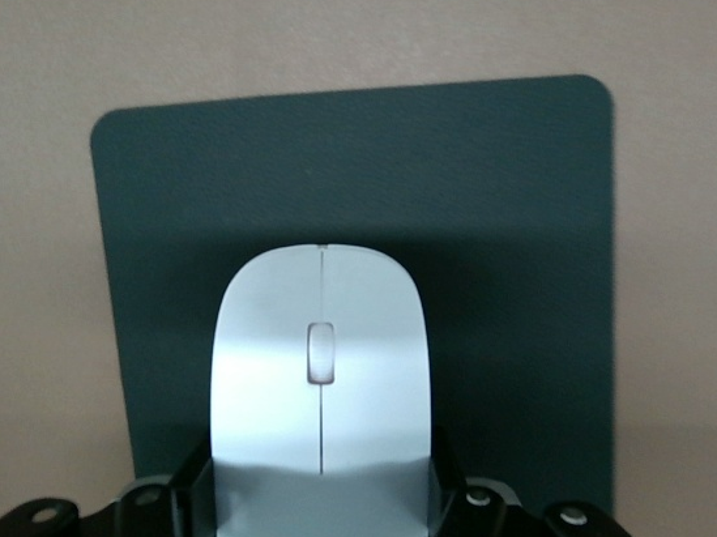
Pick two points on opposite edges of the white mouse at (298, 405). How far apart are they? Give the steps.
Physical size ≈ 5.7 cm
Edge pixels: (212, 405), (429, 405)
Size in pixels = 429 − 212 = 217 px
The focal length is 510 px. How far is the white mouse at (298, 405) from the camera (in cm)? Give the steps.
Distance = focal length × physical size ÷ size in pixels = 510 × 5.7 ÷ 217 = 13.4 cm
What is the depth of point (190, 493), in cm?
11.7
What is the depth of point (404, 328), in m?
0.136
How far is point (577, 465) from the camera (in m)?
0.171
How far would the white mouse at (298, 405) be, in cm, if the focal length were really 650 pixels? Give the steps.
Distance = focal length × physical size ÷ size in pixels = 650 × 5.7 ÷ 217 = 17.1 cm
